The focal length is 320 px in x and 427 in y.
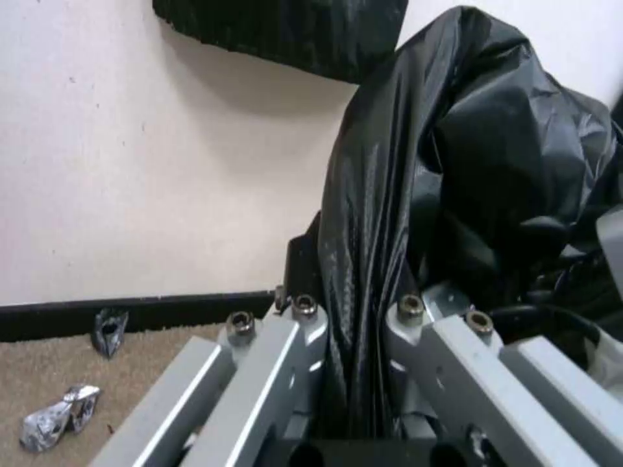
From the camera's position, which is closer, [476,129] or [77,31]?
[476,129]

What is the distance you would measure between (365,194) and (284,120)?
39.4cm

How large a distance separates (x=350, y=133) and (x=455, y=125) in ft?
0.164

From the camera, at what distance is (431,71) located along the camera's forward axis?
0.409 ft

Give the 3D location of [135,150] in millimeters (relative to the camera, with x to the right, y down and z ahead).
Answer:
(-242, -90, 438)

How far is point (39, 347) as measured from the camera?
506mm

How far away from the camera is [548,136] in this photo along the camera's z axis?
143mm

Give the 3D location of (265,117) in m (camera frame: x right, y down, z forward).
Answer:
(-0.065, -0.132, 0.473)

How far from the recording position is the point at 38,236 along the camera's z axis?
0.452m

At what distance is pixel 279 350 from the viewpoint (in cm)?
8.0

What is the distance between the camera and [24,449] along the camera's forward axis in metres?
0.420

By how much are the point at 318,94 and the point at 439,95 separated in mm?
372

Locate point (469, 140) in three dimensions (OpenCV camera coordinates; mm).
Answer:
(72, -32, 140)

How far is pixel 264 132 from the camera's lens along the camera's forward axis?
482mm

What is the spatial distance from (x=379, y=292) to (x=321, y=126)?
423 mm

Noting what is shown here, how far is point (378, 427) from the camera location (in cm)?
9.8

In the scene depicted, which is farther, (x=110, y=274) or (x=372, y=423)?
(x=110, y=274)

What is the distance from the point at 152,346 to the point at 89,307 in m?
0.111

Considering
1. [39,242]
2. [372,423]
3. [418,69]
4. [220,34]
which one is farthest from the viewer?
[39,242]

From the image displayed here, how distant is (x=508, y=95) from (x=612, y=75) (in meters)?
0.744

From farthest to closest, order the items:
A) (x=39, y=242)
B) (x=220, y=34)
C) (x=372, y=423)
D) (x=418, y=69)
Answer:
(x=39, y=242) > (x=220, y=34) > (x=418, y=69) > (x=372, y=423)

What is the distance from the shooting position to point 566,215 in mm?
153
